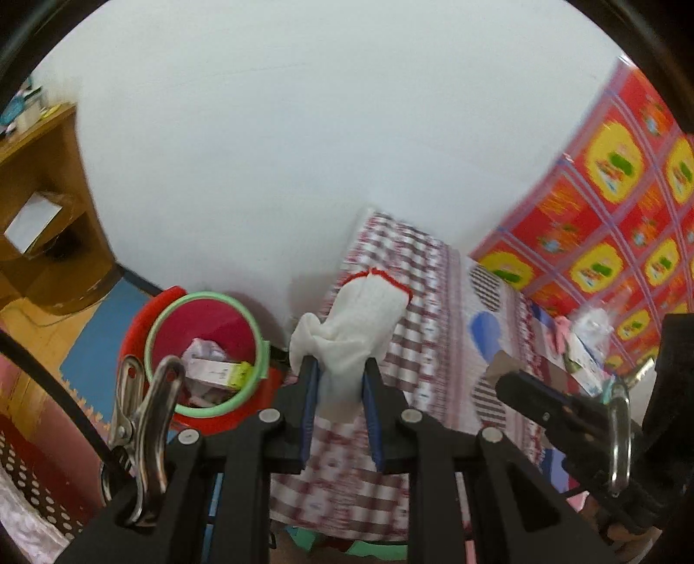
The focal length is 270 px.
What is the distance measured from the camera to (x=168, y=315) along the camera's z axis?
1.517 ft

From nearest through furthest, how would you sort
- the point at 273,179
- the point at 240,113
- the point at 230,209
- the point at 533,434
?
1. the point at 533,434
2. the point at 240,113
3. the point at 273,179
4. the point at 230,209

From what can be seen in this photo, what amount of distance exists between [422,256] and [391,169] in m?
0.126

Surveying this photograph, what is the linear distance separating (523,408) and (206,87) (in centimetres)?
50.2

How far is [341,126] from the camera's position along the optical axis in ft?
0.968

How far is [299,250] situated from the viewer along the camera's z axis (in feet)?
1.619

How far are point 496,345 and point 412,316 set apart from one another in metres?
0.143

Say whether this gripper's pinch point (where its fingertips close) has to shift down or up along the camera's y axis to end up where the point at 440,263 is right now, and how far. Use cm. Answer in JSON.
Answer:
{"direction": "up", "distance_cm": 8.0}

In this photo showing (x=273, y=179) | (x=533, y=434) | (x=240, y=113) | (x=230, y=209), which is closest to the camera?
(x=533, y=434)

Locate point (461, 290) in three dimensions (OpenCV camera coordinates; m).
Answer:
(0.173, -0.008, 0.338)

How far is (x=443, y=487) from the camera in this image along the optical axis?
45mm

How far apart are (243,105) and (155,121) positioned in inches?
8.19

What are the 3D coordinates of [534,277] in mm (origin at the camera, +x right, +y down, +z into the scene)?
(346, -33, 370)

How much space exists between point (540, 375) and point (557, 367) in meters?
0.080

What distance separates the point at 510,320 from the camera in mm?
346

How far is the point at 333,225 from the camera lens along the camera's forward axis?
0.428m

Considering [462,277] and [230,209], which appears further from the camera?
[230,209]

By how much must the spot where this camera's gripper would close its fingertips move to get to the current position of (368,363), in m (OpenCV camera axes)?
(0.013, -0.008, -0.027)

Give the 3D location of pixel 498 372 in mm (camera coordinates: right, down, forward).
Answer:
(90, 42, 124)

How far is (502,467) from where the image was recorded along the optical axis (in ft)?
0.157

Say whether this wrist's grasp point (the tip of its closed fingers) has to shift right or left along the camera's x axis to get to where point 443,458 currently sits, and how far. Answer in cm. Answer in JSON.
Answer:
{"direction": "right", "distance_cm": 2.8}

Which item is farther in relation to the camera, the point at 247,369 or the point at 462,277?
the point at 247,369

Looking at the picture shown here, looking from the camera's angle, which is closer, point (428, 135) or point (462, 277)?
point (428, 135)

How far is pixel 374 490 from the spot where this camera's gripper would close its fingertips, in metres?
0.134

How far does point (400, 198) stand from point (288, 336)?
549 mm

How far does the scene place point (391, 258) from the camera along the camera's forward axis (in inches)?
12.60

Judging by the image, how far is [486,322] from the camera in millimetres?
324
